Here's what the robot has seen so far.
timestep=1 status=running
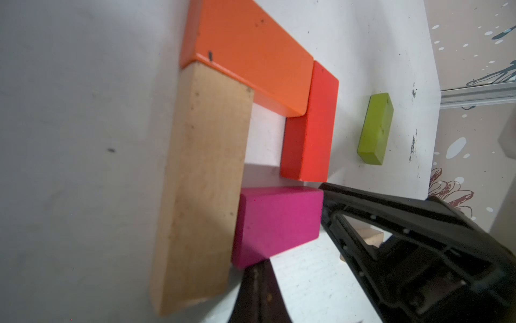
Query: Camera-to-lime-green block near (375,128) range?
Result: Approx. 17.1 centimeters
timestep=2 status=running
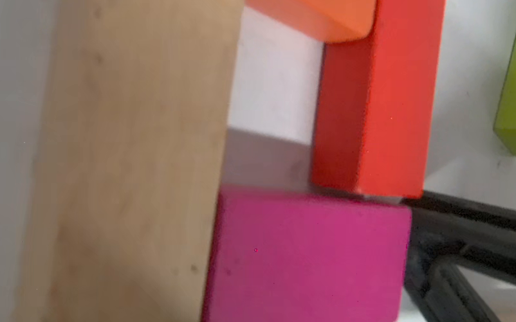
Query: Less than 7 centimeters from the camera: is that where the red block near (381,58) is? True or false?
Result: False
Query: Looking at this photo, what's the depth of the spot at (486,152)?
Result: Approx. 17.3 centimeters
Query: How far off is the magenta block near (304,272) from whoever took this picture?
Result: Approx. 8.7 centimeters
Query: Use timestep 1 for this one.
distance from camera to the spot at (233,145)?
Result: Approx. 6.8 centimeters
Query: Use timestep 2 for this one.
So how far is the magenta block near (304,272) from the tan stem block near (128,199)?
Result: Approx. 4.1 centimeters
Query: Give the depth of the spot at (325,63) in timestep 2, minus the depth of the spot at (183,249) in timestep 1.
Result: 4.4 centimeters
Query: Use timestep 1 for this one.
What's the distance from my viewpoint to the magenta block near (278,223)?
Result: Approx. 8.7 centimeters
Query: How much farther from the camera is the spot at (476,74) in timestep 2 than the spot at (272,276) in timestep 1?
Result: 8.4 centimeters
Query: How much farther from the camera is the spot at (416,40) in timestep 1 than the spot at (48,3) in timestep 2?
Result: 22.8 centimeters
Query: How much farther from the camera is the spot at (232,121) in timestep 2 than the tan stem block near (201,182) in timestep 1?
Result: 3.0 centimeters
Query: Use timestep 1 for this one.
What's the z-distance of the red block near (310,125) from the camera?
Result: Approx. 9.6 centimeters
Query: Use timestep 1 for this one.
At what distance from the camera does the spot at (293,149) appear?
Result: Approx. 9.8 centimeters
